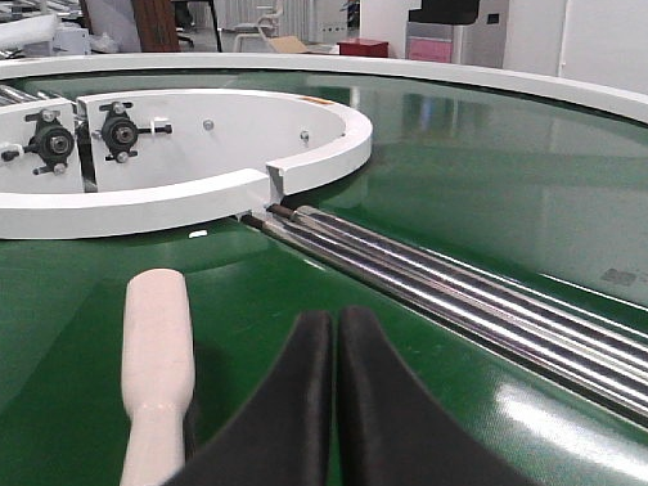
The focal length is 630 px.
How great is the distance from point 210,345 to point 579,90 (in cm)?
105.3

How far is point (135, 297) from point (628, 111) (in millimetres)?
1028

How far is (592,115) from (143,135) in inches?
32.31

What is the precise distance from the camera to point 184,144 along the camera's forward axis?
1.158m

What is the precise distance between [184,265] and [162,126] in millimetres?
626

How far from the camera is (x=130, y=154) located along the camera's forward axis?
3.718 ft

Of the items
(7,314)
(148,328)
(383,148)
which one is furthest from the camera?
(383,148)

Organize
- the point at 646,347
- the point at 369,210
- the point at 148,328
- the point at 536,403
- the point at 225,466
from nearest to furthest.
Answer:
the point at 225,466
the point at 148,328
the point at 536,403
the point at 646,347
the point at 369,210

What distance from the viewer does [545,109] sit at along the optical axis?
119.4 centimetres

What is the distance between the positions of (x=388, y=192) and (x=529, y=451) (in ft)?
1.476

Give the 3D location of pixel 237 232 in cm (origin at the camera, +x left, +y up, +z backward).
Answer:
(8.9, 1.2, -64.9)

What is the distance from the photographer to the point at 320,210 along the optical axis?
2.357 feet

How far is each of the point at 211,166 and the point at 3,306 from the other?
26.94 inches

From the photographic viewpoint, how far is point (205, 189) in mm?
651

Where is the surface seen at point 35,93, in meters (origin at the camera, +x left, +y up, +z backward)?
(0.620, 0.323, -1.352)

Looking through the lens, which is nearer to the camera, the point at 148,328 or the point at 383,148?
the point at 148,328

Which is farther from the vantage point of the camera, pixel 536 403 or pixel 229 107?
pixel 229 107

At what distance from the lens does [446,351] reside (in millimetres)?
453

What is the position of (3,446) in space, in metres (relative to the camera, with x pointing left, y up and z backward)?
(0.181, -0.114, -0.370)

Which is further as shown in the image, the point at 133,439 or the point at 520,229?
the point at 520,229

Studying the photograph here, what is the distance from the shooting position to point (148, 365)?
34.1 centimetres

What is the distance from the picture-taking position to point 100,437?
0.377m

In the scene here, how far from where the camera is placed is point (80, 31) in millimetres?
1970
